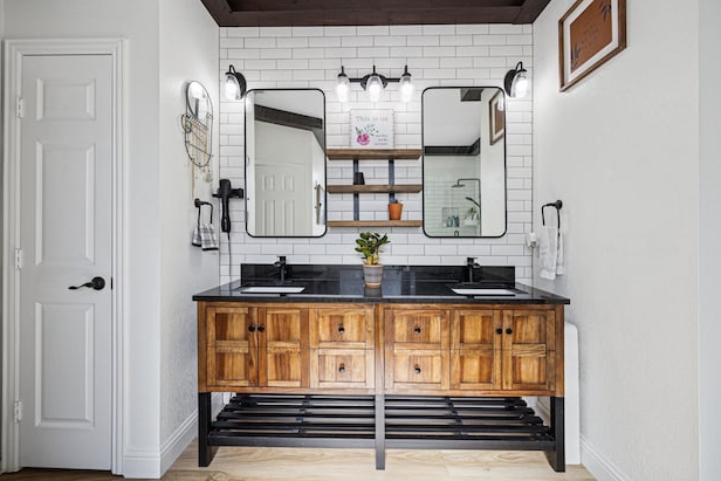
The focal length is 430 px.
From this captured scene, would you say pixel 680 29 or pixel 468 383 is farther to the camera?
pixel 468 383

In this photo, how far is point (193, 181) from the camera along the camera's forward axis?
8.85ft

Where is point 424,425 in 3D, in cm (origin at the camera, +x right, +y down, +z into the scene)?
(36, 104, 240)

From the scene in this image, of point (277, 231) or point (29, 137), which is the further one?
point (277, 231)

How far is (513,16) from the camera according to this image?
2954 mm

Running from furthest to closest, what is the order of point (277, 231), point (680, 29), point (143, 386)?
point (277, 231) > point (143, 386) > point (680, 29)

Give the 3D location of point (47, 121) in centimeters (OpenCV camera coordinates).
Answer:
(-164, -63, 226)

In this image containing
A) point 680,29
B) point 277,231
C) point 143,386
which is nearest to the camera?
point 680,29

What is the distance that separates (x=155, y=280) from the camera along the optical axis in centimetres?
225

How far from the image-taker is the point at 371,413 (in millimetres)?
2595

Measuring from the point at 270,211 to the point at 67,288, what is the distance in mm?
1305

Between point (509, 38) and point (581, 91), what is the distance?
36.1 inches

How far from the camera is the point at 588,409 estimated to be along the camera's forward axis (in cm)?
235

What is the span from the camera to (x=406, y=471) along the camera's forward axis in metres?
2.32

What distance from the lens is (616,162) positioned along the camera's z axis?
2.05m

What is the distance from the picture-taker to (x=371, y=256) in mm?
2683

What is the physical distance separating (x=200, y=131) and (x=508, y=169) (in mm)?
2112

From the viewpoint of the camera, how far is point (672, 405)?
1.67 metres

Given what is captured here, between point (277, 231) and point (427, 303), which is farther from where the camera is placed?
point (277, 231)

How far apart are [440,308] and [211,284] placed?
160 centimetres

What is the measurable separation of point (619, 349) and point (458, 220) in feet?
4.34

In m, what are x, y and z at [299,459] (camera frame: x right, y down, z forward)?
(-0.35, 1.25, 2.45)

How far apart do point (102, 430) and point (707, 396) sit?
107 inches
